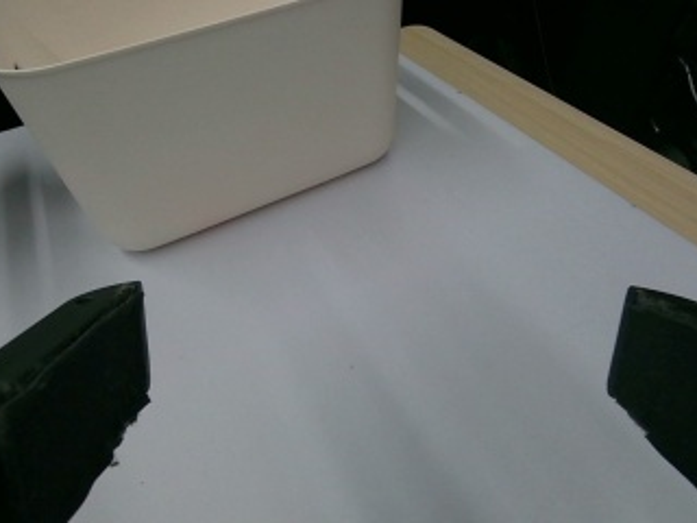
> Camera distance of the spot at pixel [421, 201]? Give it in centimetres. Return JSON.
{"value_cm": 36.5}
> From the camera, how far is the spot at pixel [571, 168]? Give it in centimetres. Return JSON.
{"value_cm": 38.3}
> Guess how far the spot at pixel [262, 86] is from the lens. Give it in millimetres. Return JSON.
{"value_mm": 291}
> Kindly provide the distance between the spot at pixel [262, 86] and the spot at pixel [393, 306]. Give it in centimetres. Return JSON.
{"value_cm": 16.0}
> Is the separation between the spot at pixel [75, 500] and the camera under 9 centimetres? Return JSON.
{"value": true}
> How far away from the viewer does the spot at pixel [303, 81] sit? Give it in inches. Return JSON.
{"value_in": 12.0}
